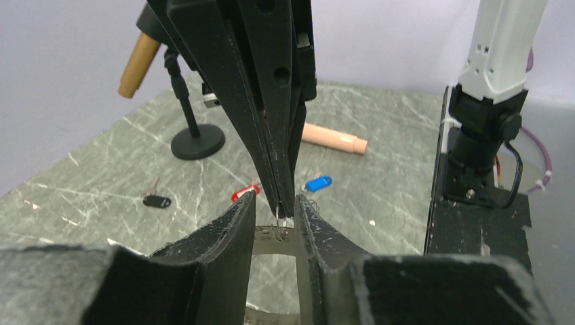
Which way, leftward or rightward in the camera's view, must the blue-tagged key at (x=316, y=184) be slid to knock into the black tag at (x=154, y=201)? leftward
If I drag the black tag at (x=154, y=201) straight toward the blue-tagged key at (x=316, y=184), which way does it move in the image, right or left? right
